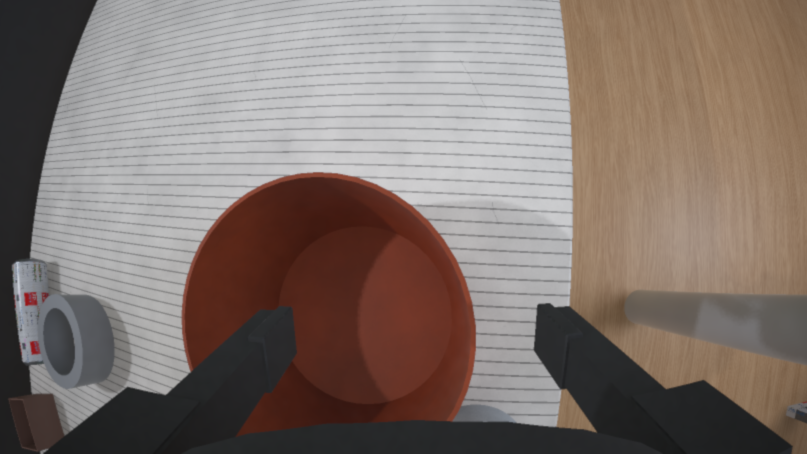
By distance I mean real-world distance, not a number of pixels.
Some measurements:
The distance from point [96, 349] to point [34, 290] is 148 millimetres.
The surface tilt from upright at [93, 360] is 0 deg.
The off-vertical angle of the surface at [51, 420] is 0 deg.
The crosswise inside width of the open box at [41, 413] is 55 millimetres.
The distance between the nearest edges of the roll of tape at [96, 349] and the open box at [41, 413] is 92 millimetres.
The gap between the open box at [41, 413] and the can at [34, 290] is 45 millimetres.
